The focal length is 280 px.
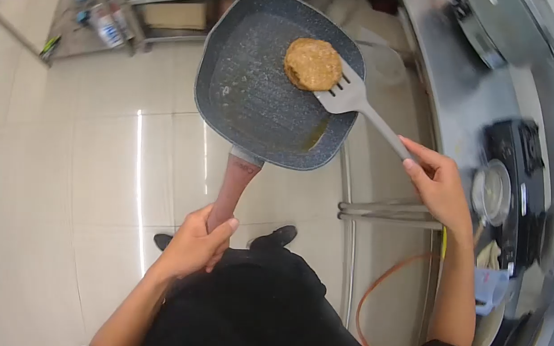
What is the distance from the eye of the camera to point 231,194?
37.8 centimetres

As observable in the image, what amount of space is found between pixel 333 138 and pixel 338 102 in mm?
58

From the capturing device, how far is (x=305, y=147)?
0.44m

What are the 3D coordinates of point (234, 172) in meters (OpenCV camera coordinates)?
(-0.058, 0.000, 0.378)

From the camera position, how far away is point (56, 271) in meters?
1.13

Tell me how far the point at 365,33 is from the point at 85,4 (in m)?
2.02

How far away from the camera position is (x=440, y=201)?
31.2cm

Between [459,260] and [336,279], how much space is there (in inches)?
55.41

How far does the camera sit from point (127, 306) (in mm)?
307

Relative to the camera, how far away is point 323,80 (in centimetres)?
38.2

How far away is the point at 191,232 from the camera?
0.35 meters

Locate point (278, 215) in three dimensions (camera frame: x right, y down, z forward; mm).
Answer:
(13, 232, 1520)

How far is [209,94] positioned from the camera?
371mm

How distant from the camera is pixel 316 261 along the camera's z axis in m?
1.57

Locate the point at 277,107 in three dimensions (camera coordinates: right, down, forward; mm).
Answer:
(2, -99, 415)

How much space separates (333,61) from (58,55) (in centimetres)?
185.1

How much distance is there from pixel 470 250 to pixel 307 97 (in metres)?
0.34
